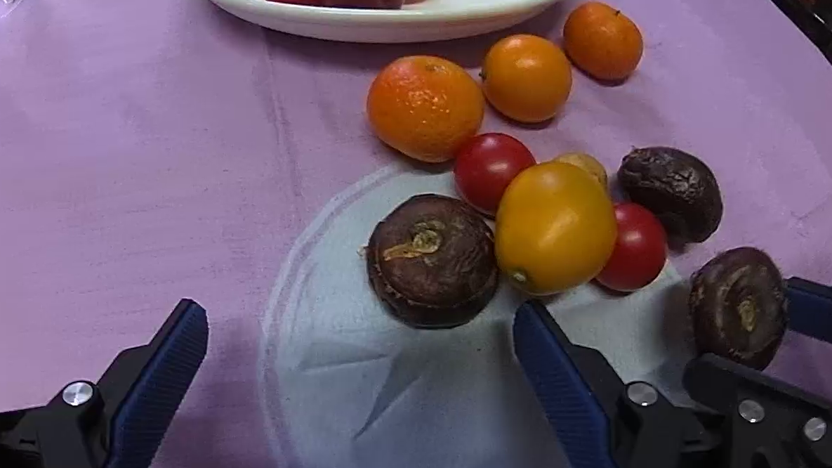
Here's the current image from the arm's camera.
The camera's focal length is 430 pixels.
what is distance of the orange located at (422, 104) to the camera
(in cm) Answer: Around 14.4 centimeters
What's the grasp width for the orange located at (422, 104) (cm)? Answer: Around 4.1 centimeters
